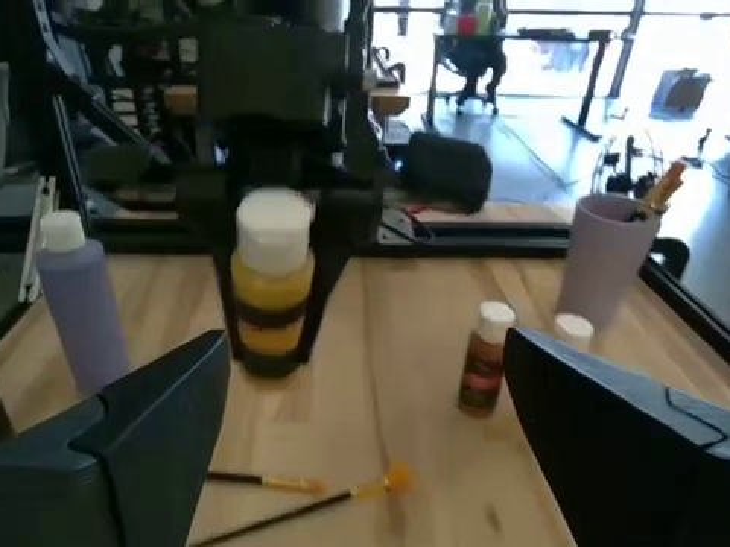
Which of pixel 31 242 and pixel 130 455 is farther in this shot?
pixel 31 242

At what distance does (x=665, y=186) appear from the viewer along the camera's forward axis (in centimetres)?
47.7

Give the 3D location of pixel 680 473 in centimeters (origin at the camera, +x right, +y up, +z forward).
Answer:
(4.1, -2.6, 6.6)

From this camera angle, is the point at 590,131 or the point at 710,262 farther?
the point at 590,131

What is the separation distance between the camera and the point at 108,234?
0.65m

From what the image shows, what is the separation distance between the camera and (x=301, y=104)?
0.17 meters

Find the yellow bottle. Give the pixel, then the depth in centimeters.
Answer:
[272, 289], 18.2 centimeters

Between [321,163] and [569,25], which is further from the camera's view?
[569,25]

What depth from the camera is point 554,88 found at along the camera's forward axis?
4260 millimetres

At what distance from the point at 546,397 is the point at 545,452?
11mm

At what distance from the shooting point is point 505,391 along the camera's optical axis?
0.45 m

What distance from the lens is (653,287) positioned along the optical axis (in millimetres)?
618

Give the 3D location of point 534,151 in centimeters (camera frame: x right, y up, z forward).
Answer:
(121.3, 88.3, 362.2)

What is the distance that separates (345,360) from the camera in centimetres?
47.7

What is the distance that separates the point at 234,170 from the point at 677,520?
7.66 inches

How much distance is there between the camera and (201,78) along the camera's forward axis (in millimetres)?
168

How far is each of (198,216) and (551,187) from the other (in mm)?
3058

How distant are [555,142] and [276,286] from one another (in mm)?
4061
